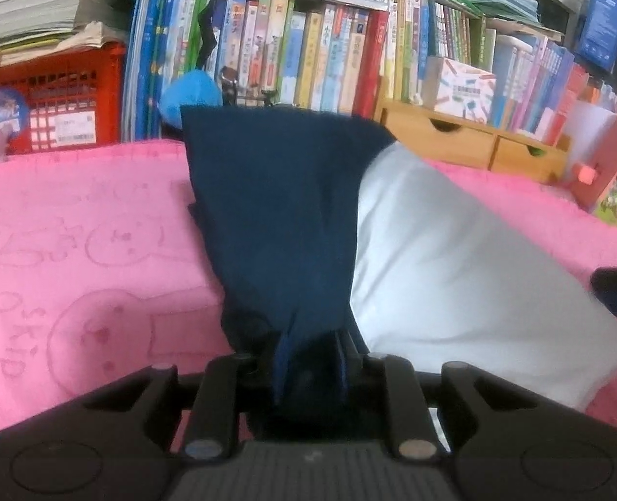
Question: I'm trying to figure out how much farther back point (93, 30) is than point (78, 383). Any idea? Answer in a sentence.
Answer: It's 5.2 inches farther away.

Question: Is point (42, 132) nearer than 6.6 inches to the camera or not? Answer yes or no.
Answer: No

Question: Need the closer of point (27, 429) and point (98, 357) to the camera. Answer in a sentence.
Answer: Point (27, 429) is closer to the camera.

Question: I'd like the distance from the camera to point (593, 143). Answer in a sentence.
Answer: That's 22.2 inches.

